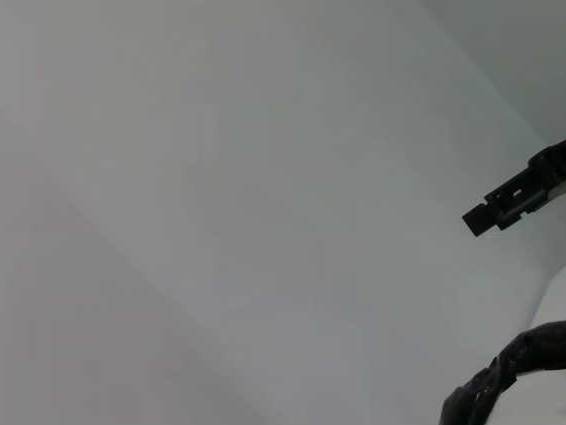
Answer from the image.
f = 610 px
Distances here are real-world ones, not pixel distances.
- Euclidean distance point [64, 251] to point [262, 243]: 149 mm.
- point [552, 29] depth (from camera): 715 mm.
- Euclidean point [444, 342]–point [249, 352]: 203 mm.
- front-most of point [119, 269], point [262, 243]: Point [119, 269].
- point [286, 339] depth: 444 mm.
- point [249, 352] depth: 421 mm.
